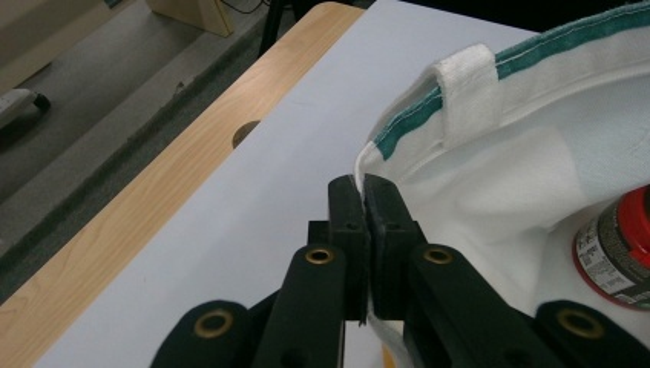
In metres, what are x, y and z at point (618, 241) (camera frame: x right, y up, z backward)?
(0.166, -0.033, -0.187)

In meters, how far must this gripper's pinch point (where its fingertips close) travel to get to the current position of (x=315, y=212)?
0.173

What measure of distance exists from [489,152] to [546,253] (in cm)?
12.3

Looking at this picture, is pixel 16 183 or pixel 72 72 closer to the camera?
pixel 16 183

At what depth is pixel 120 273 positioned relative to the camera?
28.3 centimetres

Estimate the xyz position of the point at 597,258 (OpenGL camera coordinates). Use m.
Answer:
(0.170, -0.047, -0.207)

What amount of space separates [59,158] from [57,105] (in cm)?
33.1

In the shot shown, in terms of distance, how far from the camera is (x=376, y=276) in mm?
82

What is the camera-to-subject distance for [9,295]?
3.319 feet

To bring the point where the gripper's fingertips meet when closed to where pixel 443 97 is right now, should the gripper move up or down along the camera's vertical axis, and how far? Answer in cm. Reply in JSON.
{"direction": "up", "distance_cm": 3.7}

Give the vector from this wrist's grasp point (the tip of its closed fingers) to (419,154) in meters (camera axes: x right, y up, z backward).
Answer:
(0.030, 0.020, -0.026)

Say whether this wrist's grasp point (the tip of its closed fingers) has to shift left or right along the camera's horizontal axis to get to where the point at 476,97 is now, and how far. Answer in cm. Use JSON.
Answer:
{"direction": "right", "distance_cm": 4.5}

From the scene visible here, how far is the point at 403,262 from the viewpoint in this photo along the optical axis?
78 mm

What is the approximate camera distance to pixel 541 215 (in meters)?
0.183

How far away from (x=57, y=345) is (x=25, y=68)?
44.24 inches

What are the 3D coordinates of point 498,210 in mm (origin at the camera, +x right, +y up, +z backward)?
(96, -15, -183)

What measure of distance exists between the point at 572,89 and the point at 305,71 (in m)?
0.317

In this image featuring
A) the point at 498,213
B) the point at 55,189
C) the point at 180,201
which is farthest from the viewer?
the point at 55,189

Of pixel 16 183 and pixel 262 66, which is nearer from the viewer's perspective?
pixel 262 66

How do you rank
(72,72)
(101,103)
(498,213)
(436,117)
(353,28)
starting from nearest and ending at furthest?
1. (436,117)
2. (498,213)
3. (353,28)
4. (101,103)
5. (72,72)

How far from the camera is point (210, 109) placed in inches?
15.72

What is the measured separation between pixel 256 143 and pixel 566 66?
26.5 centimetres

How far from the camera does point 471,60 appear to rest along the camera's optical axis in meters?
0.111

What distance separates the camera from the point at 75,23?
1045mm

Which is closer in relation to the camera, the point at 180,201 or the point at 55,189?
the point at 180,201

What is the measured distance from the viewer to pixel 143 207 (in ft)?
1.115

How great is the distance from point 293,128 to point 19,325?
30.3cm
